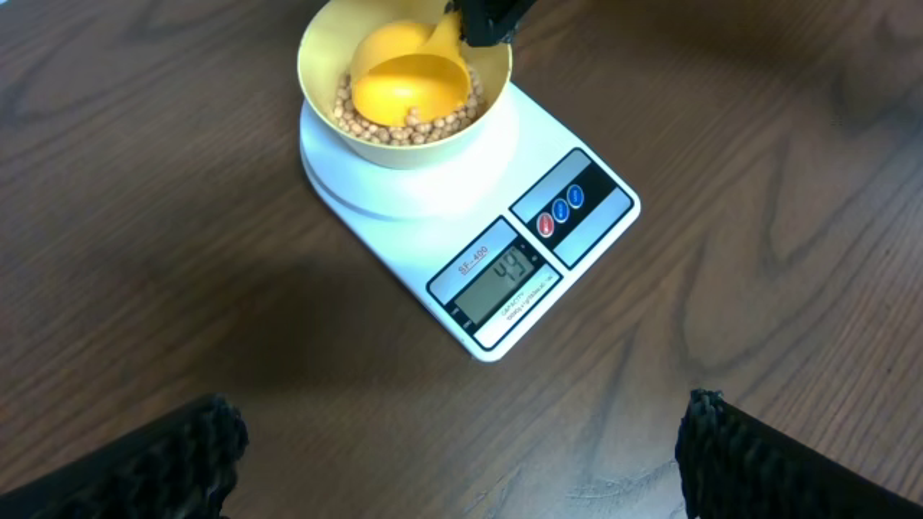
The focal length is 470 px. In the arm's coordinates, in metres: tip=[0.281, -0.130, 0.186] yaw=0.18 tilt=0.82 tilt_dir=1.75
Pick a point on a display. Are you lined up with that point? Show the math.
Display: at (501, 278)
Where the gripper would land if lowered straight down: (460, 434)
Gap right in the image ≈ 0.024 m
Gap up in the image ≈ 0.089 m
Image right, in the arm's axes = (cos(yaw), sin(yaw)) = (cos(0.18), sin(0.18)) = (0.984, 0.179)
Image up, in the arm's axes = (-sin(yaw), cos(yaw)) = (-0.179, 0.984)
Move = gap right · image right + gap up · image up = 0.024 · (0.984, 0.179) + 0.089 · (-0.179, 0.984) = (0.008, 0.092) m
Goal = tip + move = (0.281, -0.130) + (0.008, 0.092) = (0.289, -0.038) m
Length of the move = √(0.008² + 0.092²) = 0.092 m
Lined up (within 0.02 m)? 0.092 ≥ 0.02, so no
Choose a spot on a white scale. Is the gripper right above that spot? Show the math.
White scale: at (488, 225)
Where the gripper would land if lowered straight down: (460, 434)
Gap right in the image ≈ 0.016 m
Gap up in the image ≈ 0.123 m
Image right, in the arm's axes = (cos(yaw), sin(yaw)) = (cos(0.18), sin(0.18)) = (0.984, 0.179)
Image up, in the arm's axes = (-sin(yaw), cos(yaw)) = (-0.179, 0.984)
Move = gap right · image right + gap up · image up = 0.016 · (0.984, 0.179) + 0.123 · (-0.179, 0.984) = (-0.006, 0.124) m
Goal = tip + move = (0.281, -0.130) + (-0.006, 0.124) = (0.275, -0.006) m
Length of the move = √((-0.006)² + 0.124²) = 0.124 m
Lined up (within 0.02 m)? 0.124 ≥ 0.02, so no
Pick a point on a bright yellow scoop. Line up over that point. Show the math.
Bright yellow scoop: at (408, 71)
Where the gripper would land if lowered straight down: (460, 434)
Gap right in the image ≈ -0.028 m
Gap up in the image ≈ 0.176 m
Image right, in the arm's axes = (cos(yaw), sin(yaw)) = (cos(0.18), sin(0.18)) = (0.984, 0.179)
Image up, in the arm's axes = (-sin(yaw), cos(yaw)) = (-0.179, 0.984)
Move = gap right · image right + gap up · image up = -0.028 · (0.984, 0.179) + 0.176 · (-0.179, 0.984) = (-0.059, 0.168) m
Goal = tip + move = (0.281, -0.130) + (-0.059, 0.168) = (0.222, 0.038) m
Length of the move = √((-0.059)² + 0.168²) = 0.178 m
Lined up before moving (within 0.02 m)? 0.178 ≥ 0.02, so no
